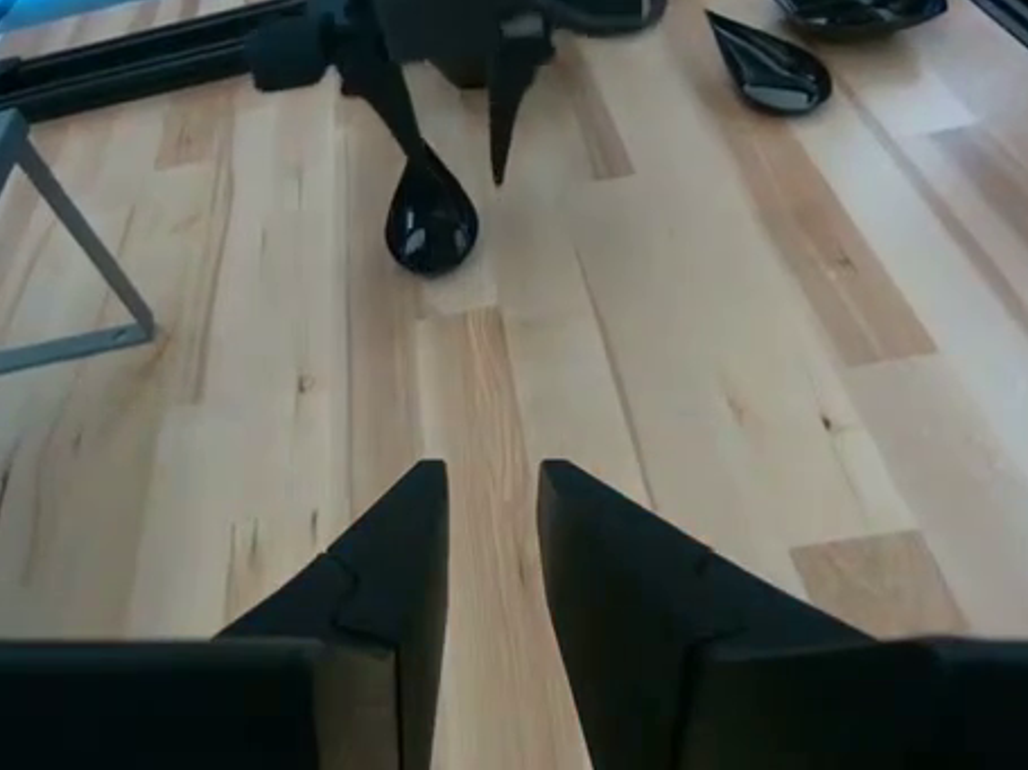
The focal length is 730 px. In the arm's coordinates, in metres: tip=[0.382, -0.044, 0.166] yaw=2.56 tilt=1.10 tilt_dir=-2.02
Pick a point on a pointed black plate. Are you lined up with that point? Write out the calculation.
Pointed black plate: at (778, 73)
Spot straight below the gripper: below the image
Offset right in the image: about 0.158 m
Offset up in the image: about 0.347 m
Image right, in the arm's axes = (cos(yaw), sin(yaw)) = (cos(2.56), sin(2.56)) = (-0.836, 0.549)
Image up, in the arm's axes = (-sin(yaw), cos(yaw)) = (-0.549, -0.836)
Move = offset right * image right + offset up * image up = 0.158 * (-0.836, 0.549) + 0.347 * (-0.549, -0.836) = (-0.323, -0.203) m
Target = tip + move = (0.382, -0.044) + (-0.323, -0.203) = (0.059, -0.247) m
Distance to move = sqrt((-0.323)^2 + (-0.203)^2) = 0.381 m
Lined up (within 0.02 m)? 0.381 >= 0.02, so no
